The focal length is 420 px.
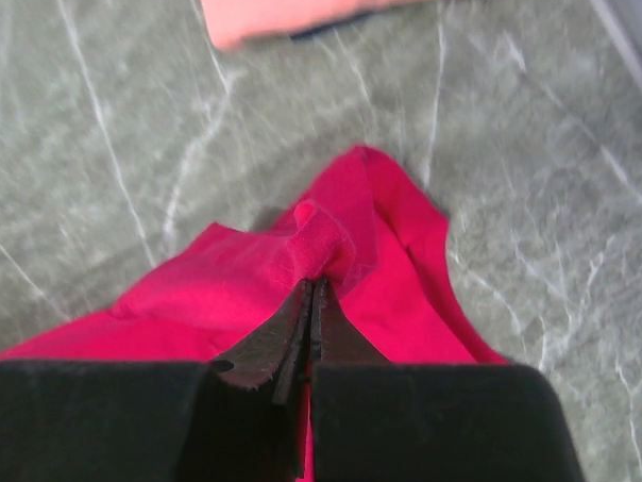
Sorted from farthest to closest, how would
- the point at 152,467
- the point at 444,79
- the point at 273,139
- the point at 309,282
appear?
the point at 273,139 > the point at 444,79 > the point at 309,282 > the point at 152,467

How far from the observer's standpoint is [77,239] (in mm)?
386

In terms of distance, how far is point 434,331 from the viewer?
32.7 cm

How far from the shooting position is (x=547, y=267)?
315 mm

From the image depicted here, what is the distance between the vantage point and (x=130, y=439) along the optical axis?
3.1 cm

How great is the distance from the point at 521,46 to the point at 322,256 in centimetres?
24.7

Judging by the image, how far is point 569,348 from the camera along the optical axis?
32.0 centimetres

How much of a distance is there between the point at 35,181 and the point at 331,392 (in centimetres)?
44.6

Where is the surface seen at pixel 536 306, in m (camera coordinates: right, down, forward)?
(0.168, 0.051, 0.320)

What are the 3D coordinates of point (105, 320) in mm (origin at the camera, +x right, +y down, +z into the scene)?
(-193, 72, 377)

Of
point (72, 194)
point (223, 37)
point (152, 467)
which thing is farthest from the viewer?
point (72, 194)

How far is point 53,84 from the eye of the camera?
36.8 cm

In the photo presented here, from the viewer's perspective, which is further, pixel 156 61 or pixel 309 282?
pixel 156 61

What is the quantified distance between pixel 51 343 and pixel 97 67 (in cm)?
24.8

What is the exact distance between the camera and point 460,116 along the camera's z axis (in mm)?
311

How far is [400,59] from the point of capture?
0.314 m

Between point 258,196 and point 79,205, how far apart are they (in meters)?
0.171

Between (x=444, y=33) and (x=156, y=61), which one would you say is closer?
(x=444, y=33)

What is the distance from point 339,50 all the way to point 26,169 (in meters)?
0.304

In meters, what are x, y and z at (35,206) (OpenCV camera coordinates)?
(-0.265, -0.032, 0.389)

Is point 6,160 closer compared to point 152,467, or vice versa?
point 152,467

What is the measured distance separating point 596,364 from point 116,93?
45.2cm

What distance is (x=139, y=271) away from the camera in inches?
14.92
